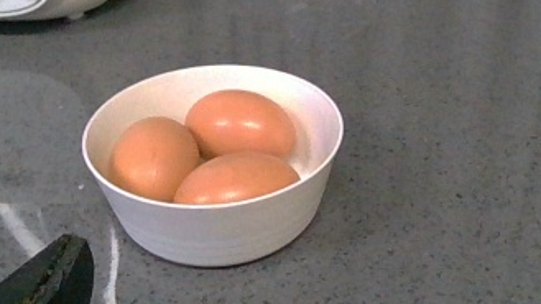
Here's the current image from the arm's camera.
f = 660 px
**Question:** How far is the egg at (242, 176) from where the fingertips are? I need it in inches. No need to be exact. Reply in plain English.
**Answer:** Right now, the egg at (242, 176) is 7 inches from the gripper tips.

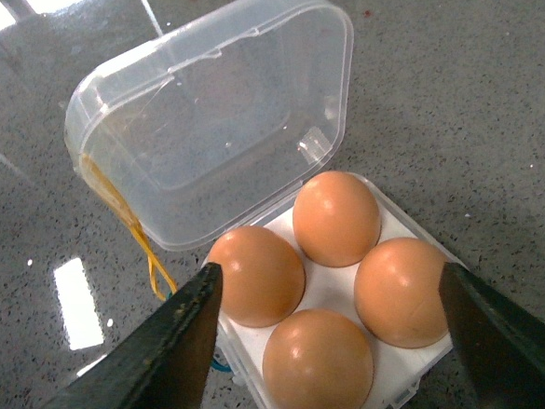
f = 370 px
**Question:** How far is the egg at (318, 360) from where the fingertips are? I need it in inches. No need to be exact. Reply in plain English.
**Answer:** Right now, the egg at (318, 360) is 2 inches from the gripper tips.

